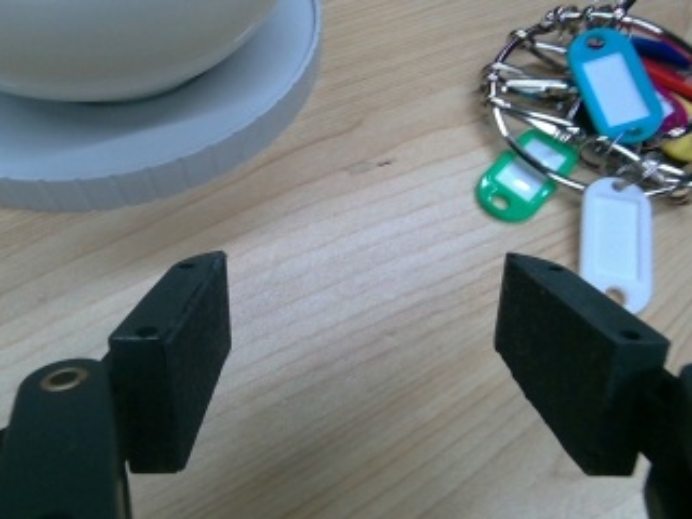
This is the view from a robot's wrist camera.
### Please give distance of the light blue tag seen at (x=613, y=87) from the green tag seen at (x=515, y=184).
approximately 2.0 in

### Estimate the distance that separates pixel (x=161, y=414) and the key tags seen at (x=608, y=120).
approximately 6.7 in

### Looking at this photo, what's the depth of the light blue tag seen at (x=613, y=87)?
approximately 6.7 in

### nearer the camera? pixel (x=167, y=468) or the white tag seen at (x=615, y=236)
pixel (x=167, y=468)

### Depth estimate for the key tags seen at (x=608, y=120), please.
approximately 6.6 in

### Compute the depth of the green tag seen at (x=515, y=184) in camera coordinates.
approximately 6.5 in

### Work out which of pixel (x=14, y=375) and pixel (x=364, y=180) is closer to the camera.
pixel (x=14, y=375)

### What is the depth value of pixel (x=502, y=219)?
approximately 6.4 in

